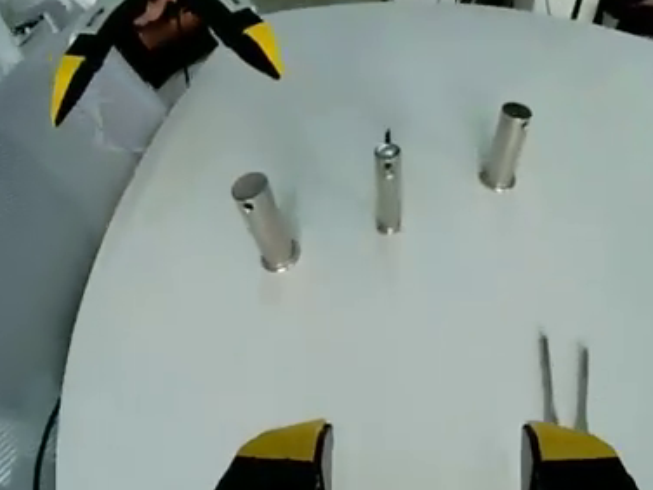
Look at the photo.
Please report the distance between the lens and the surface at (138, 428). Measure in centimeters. approx. 18.0 cm
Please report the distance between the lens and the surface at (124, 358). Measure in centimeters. approx. 20.7 cm
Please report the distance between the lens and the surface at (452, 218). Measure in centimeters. approx. 22.7 cm
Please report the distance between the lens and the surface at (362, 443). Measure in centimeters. approx. 15.9 cm
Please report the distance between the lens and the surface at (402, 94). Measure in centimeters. approx. 31.5 cm
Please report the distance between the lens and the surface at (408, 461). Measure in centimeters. approx. 15.0 cm
